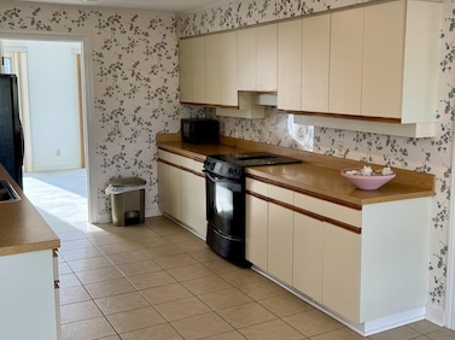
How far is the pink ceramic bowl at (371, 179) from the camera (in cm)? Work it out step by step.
Edge pixels: (341, 173), (394, 178)
Actual span ≈ 33.3 cm
Span in the image = √((394 - 341)² + (178 - 173)²) = 53 px
Focal length ≈ 530 px
Distance from the camera = focal length · actual span / span in the image = 530 · 33.3 / 53 = 333.0 cm
